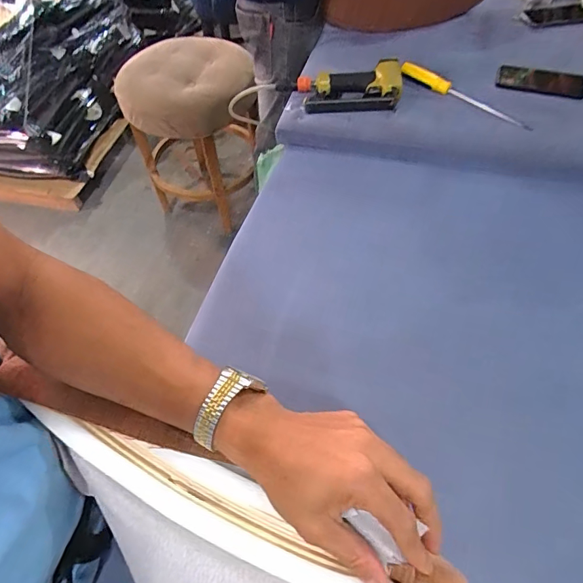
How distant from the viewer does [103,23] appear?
1.85 meters

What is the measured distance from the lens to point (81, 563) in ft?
1.40

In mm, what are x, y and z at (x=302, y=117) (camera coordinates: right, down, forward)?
(23, -358, 860)

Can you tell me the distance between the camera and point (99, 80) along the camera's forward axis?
1.91 m

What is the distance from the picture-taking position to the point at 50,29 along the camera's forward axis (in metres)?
1.60

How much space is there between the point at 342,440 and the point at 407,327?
32.9 centimetres

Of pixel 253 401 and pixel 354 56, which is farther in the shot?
pixel 354 56

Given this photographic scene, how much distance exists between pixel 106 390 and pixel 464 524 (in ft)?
1.31

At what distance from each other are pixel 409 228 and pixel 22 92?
159.7 centimetres

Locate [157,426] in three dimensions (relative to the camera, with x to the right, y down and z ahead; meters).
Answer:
(-0.104, 0.104, 0.332)

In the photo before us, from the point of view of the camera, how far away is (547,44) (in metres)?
0.91

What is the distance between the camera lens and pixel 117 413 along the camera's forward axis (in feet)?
1.10

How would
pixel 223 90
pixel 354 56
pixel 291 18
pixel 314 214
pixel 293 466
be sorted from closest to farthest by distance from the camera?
pixel 293 466 → pixel 314 214 → pixel 291 18 → pixel 354 56 → pixel 223 90

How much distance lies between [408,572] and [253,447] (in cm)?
13.1

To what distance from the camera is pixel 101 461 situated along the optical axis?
0.33 m

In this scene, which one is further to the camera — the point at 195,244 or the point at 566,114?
the point at 195,244

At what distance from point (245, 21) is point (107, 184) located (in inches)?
45.37

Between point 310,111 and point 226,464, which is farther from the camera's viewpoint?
point 310,111

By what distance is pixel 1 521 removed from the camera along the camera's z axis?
0.29m

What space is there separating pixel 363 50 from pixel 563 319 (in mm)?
774

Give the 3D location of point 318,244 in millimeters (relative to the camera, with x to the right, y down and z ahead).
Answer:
(45, -80, 706)

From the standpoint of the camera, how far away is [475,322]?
585 millimetres

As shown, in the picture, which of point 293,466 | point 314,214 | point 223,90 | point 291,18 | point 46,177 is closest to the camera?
point 293,466
